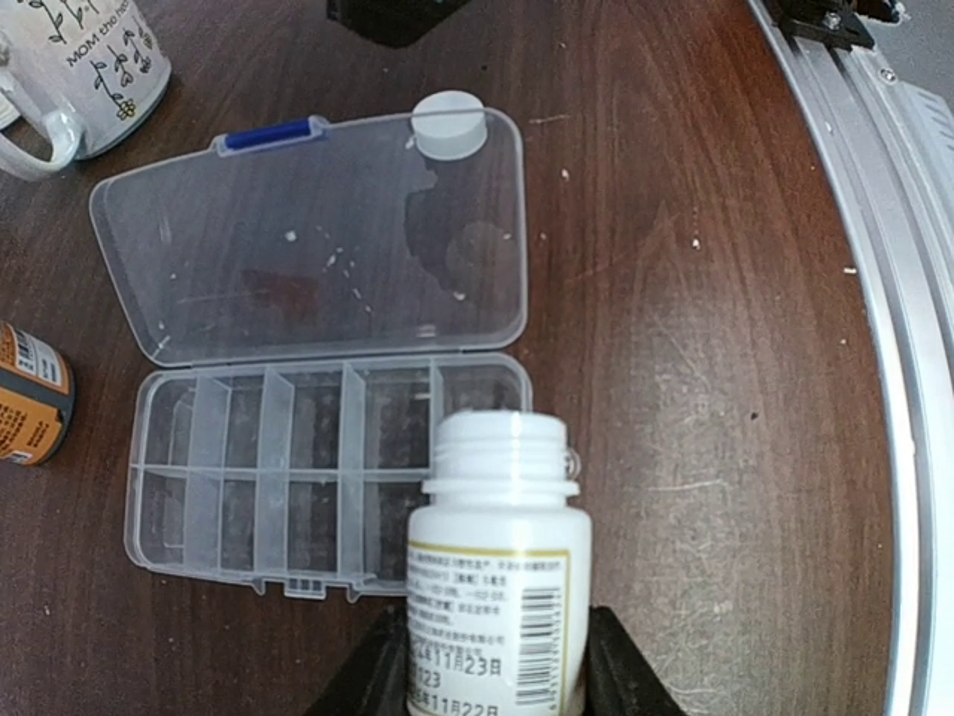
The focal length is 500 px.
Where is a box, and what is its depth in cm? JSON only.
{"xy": [143, 448], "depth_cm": 14.1}
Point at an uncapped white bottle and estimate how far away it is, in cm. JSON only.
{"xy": [498, 591], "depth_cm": 7.1}
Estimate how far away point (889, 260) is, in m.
0.161
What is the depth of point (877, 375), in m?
0.147
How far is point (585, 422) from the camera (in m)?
0.148
